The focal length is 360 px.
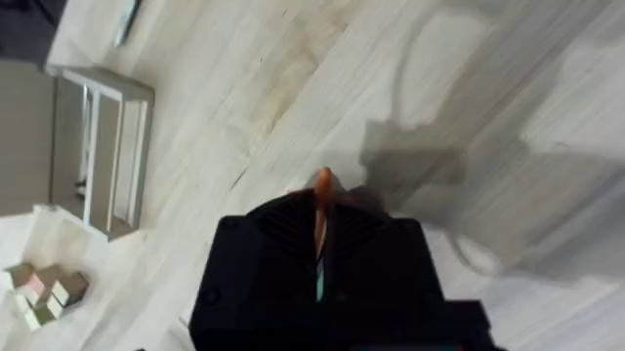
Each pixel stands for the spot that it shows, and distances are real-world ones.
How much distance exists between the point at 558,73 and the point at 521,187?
3.33 inches

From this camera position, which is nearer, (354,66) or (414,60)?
(414,60)

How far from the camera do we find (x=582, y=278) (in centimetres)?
26.5

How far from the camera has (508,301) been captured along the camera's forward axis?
0.948ft

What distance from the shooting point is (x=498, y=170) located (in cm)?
27.5

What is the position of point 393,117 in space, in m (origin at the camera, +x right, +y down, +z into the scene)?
(0.064, -0.045, 0.300)

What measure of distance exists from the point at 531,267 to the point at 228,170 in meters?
0.292

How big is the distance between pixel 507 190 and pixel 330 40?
190 millimetres

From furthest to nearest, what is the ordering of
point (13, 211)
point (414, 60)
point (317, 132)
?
point (13, 211) → point (317, 132) → point (414, 60)

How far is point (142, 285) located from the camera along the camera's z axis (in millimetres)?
478

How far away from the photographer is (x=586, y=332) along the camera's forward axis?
270 millimetres

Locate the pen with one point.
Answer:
(320, 195)

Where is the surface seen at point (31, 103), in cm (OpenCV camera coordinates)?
(-31.6, -7.4, 39.5)

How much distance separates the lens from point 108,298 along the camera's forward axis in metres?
0.515

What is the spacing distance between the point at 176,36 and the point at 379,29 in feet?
0.726

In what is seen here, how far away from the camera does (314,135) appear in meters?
0.333

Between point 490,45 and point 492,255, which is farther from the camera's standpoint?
point 492,255

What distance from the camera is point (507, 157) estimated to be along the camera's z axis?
10.65 inches
